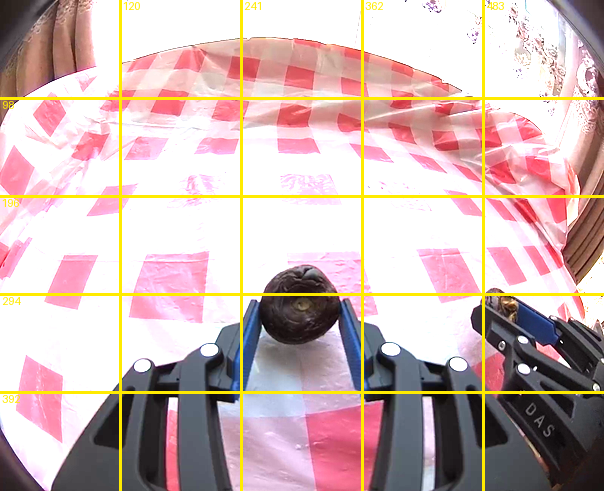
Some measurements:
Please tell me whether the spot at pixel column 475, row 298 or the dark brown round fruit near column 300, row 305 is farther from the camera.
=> the spot at pixel column 475, row 298
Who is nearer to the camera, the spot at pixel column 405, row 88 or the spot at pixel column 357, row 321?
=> the spot at pixel column 357, row 321
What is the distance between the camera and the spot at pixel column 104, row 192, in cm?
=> 20.0 cm
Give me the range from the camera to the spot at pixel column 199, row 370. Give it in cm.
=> 6.1 cm
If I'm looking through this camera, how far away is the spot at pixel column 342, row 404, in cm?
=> 10.3 cm
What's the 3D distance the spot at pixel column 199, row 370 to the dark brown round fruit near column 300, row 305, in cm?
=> 5.8 cm
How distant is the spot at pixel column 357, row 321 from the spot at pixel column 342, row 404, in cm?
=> 5.4 cm
